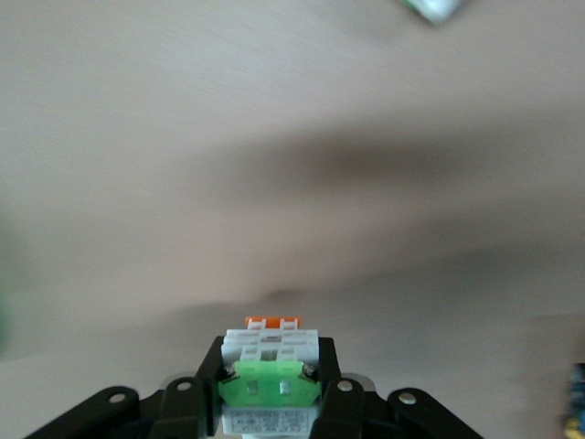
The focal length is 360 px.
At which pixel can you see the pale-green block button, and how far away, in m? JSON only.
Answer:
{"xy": [270, 382], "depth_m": 0.126}

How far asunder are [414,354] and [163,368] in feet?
0.48

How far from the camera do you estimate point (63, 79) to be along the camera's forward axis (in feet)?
0.53

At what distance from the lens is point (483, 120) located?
0.506ft

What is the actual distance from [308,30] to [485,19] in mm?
71

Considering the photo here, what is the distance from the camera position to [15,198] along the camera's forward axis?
182 mm

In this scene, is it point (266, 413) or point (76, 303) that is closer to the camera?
point (266, 413)

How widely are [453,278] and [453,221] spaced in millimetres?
31

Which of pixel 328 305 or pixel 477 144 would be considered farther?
pixel 328 305

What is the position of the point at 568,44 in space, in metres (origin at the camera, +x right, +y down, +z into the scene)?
(0.110, -0.072, 0.142)

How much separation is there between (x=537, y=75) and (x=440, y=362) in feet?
0.49

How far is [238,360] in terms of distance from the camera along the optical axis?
0.13 m

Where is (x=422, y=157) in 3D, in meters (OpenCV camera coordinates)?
(0.058, -0.030, 0.161)

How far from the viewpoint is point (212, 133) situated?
16.4 cm

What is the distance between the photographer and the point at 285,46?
0.15m

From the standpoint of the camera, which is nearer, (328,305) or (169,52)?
(169,52)

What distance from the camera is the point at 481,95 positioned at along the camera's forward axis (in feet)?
0.49

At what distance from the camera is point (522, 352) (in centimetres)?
19.2
